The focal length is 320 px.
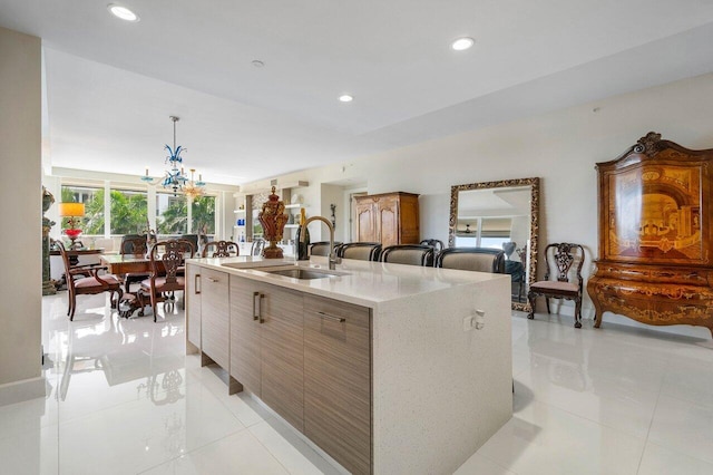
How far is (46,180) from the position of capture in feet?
24.3

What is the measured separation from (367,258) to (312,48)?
1.95 m

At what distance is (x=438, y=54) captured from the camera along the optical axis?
266 cm

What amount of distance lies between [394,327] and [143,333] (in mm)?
3433

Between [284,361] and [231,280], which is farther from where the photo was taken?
[231,280]

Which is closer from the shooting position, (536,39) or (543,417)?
(543,417)

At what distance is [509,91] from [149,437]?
423 cm

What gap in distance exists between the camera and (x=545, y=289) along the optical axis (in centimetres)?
388

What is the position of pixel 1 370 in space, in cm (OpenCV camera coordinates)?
(-232, 87, 211)

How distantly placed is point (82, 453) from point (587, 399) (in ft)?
9.45

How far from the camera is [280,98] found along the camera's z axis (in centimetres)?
358

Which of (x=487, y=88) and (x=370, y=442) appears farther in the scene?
(x=487, y=88)

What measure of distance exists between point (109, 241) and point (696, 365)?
1055 cm

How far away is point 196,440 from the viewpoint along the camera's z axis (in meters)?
1.68

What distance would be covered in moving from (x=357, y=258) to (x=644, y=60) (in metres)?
3.23

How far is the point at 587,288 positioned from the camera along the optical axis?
366 centimetres

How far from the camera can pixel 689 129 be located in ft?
11.0

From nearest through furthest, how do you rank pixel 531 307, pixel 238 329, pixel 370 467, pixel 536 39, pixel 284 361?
pixel 370 467 < pixel 284 361 < pixel 238 329 < pixel 536 39 < pixel 531 307

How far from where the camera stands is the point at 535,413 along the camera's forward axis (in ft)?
6.32

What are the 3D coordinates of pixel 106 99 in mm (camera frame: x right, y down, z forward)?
(-2912, -1602, 3752)

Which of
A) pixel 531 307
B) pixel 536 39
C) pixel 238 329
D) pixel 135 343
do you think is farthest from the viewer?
pixel 531 307

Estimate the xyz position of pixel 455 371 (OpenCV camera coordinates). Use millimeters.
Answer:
(445, 606, 1454)

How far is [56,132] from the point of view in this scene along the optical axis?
16.2 feet
